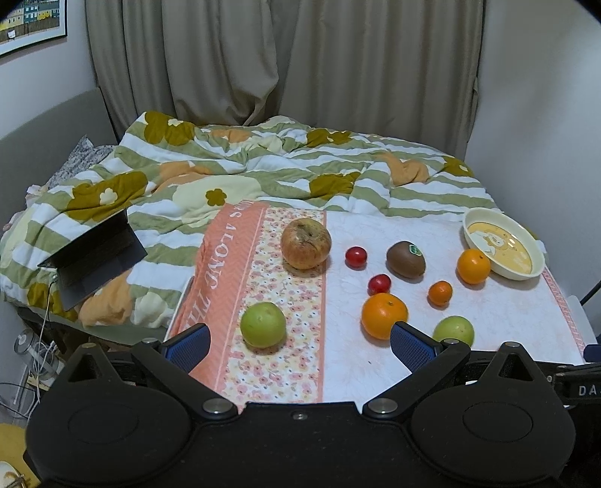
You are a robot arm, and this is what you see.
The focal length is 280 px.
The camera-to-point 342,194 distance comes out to 835 millimetres.
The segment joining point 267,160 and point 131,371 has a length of 1019 millimetres.
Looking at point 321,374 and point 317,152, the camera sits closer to point 321,374.
